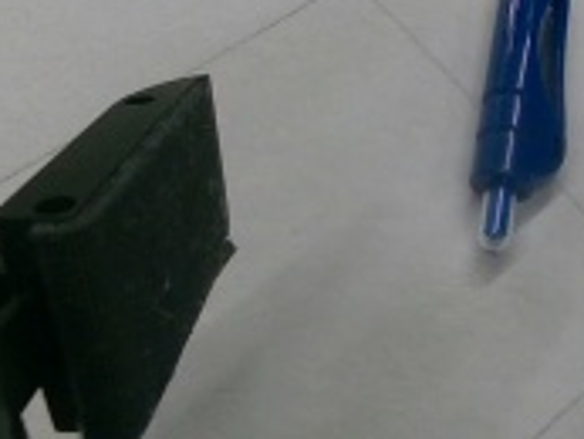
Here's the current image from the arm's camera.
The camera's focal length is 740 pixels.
> Find the depth of pixel column 329, row 366. Roughly is fine. Reply in plain English.
Depth: 121 mm.
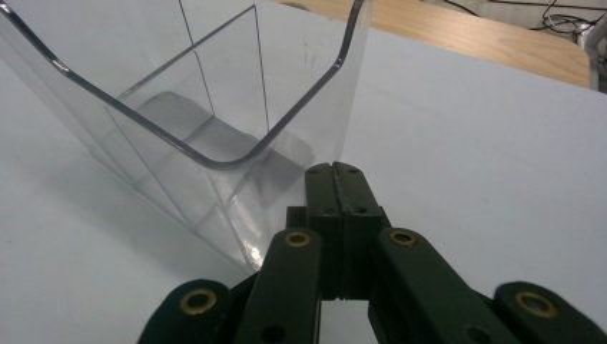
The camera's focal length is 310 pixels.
> Find the depth of pixel column 488, row 50. Roughly is fine. Reply in plain English.
Depth: 260 mm.
